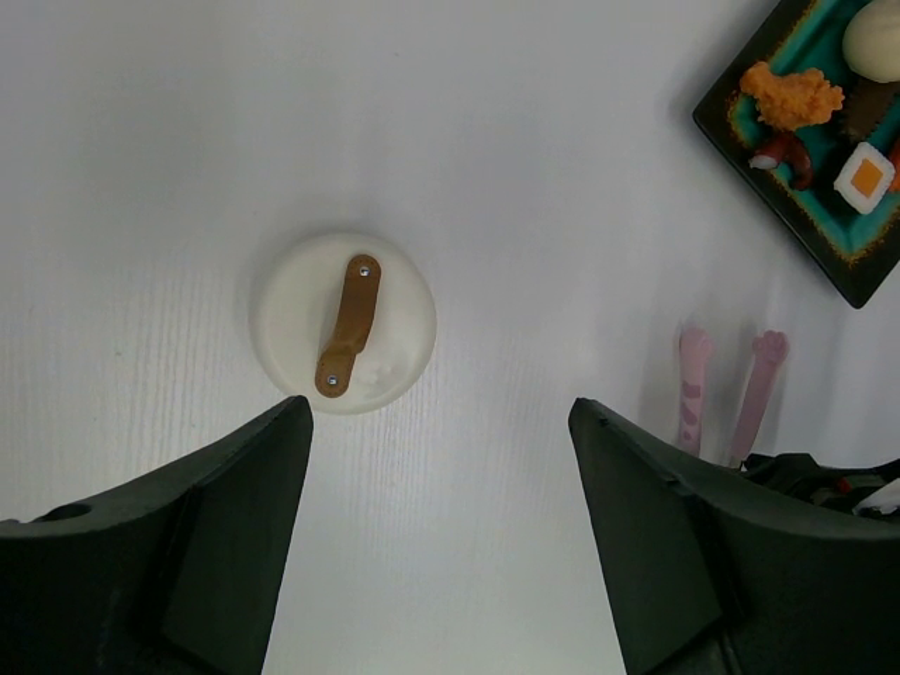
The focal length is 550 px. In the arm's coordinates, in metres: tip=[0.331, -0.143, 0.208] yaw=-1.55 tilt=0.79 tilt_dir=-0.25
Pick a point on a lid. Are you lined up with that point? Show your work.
Lid: at (345, 324)
Spot straight below the gripper: (369, 343)
Error right in the image ≈ -0.015 m
Error up in the image ≈ 0.012 m
Image right, in the arm's axes = (cos(yaw), sin(yaw)) = (cos(-1.55), sin(-1.55)) = (0.021, -1.000)
Image up, in the arm's axes = (-sin(yaw), cos(yaw)) = (1.000, 0.021)
Move = error right × image right + error up × image up = -0.015 × (0.021, -1.000) + 0.012 × (1.000, 0.021) = (0.012, 0.015) m
New position = tip + move = (0.331, -0.143) + (0.012, 0.015) = (0.343, -0.128) m
Length of the move = √(0.012² + 0.015²) = 0.019 m
Lined up (within 0.02 m)? 0.019 < 0.02, so yes
